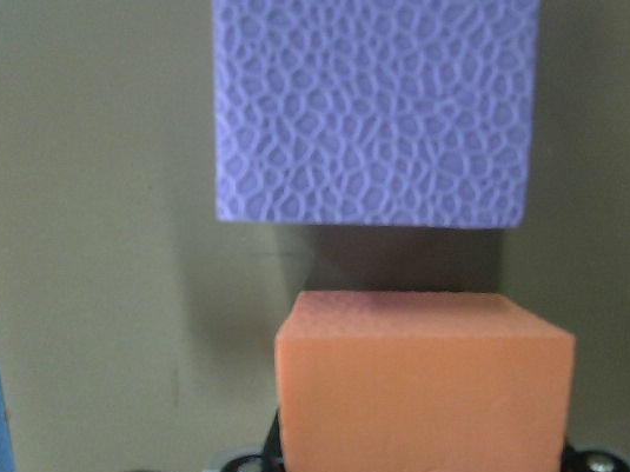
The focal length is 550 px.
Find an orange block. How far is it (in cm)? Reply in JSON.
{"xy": [424, 412], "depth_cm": 10.8}
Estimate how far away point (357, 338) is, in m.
0.105
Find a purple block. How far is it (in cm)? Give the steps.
Location: (377, 112)
Endpoints: (216, 114), (530, 114)
Size in the image = 530 − 216 = 314 px
Real size ≈ 5.8 cm
Depth = focal length × real size / size in the image = 550 × 5.8 / 314 = 10.2 cm
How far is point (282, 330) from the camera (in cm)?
10.9
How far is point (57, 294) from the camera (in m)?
0.170
